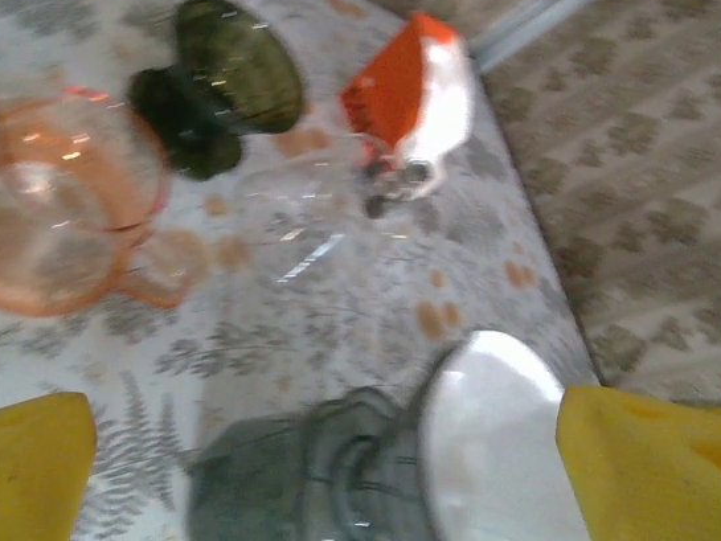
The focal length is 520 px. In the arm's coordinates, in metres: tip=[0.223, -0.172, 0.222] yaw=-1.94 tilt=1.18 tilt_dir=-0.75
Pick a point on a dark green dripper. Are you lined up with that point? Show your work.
Dark green dripper: at (233, 85)
Where the gripper would land if lowered straight down: (8, 499)
Error right in the picture ≈ 0.065 m
Error up in the picture ≈ 0.276 m
Picture right, in the arm's axes = (cos(yaw), sin(yaw)) = (cos(-1.94), sin(-1.94)) = (-0.361, -0.933)
Picture up, in the arm's axes = (-sin(yaw), cos(yaw)) = (0.933, -0.361)
Move = error right × picture right + error up × picture up = 0.065 × (-0.361, -0.933) + 0.276 × (0.933, -0.361) = (0.234, -0.160) m
Target = tip + move = (0.223, -0.172) + (0.234, -0.160) = (0.457, -0.332) m
Length of the move = √(0.234² + (-0.160)²) = 0.283 m
Lined up (within 0.02 m)? 0.283 ≥ 0.02, so no
